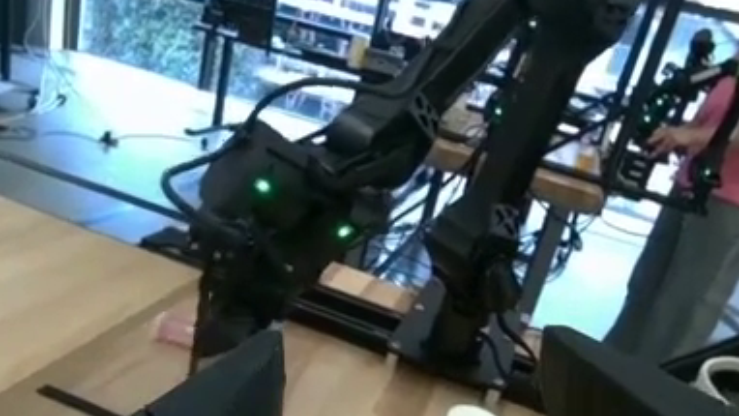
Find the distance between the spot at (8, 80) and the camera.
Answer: 427.7 cm
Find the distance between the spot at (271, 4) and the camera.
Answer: 433.9 cm
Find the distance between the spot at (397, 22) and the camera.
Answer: 435.4 cm
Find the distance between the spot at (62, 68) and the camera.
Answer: 477.6 cm
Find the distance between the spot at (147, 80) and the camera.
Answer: 487.0 cm
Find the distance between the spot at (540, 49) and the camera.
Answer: 56.6 cm
